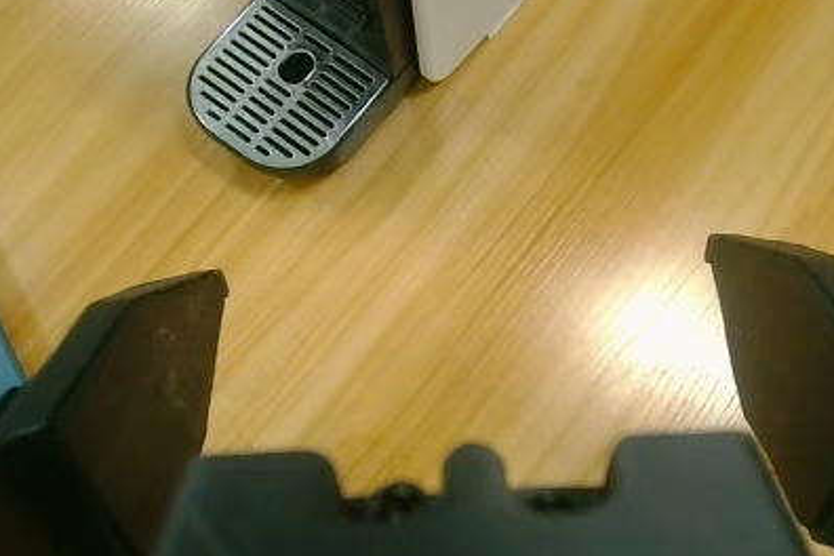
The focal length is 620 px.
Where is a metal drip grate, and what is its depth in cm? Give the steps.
Position in the image: (281, 91)
Opposite edges: (212, 44), (341, 135)
Apparent span = sqrt((341 - 212)**2 + (135 - 44)**2) = 158 px
True span ~ 8.0 cm
Depth = focal length * true span / apparent span = 620 * 8.0 / 158 = 31.4 cm
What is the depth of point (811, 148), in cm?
32.8
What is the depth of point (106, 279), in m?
0.310
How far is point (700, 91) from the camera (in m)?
0.334
